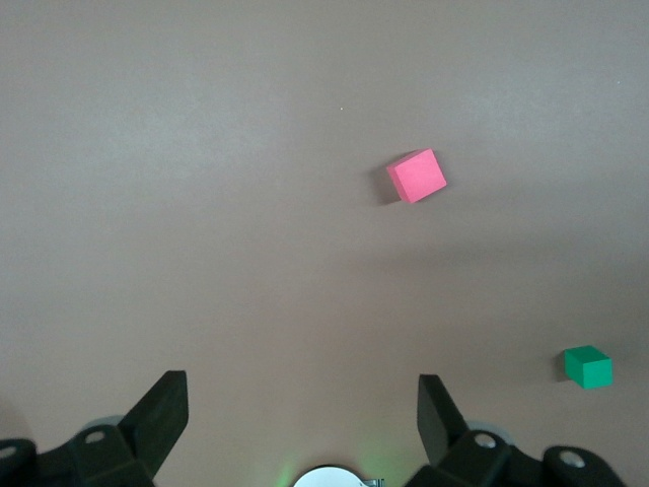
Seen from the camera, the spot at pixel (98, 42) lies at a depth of 57 centimeters.
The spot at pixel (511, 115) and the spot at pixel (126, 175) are 61 centimeters apart.
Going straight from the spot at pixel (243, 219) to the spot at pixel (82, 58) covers 33 centimeters.
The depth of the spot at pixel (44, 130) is 59 centimeters.
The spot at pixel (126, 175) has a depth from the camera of 61 centimeters.
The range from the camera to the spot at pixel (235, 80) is 59 centimeters.
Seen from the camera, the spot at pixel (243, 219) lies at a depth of 63 centimeters.
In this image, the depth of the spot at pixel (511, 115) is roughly 61 centimeters.
